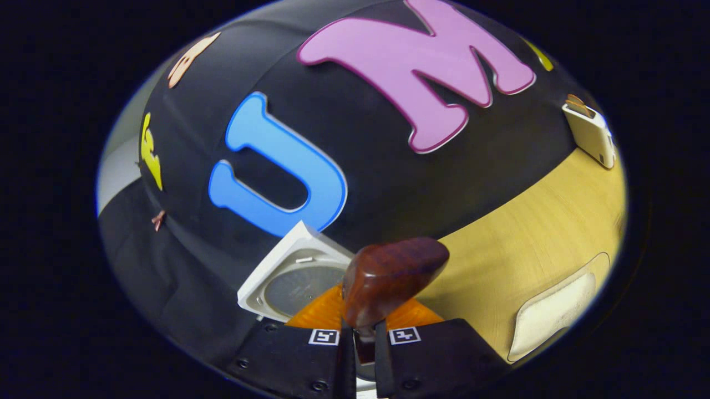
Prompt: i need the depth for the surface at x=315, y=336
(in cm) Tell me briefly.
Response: Maybe 5.9 centimeters.

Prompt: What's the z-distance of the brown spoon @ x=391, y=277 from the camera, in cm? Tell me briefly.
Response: It's roughly 5.7 centimeters from the lens.

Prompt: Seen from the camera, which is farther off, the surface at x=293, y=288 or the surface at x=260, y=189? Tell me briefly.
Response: The surface at x=260, y=189, by depth.

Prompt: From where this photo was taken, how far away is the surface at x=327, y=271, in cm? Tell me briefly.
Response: Roughly 24.1 centimeters from the viewpoint.

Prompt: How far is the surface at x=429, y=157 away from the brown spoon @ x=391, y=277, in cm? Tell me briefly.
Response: Looks like 26.8 centimeters.

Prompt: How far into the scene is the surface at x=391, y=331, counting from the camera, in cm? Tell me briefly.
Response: 6.3 centimeters.

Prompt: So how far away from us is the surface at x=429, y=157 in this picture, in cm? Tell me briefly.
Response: I'd say 27.0 centimeters.

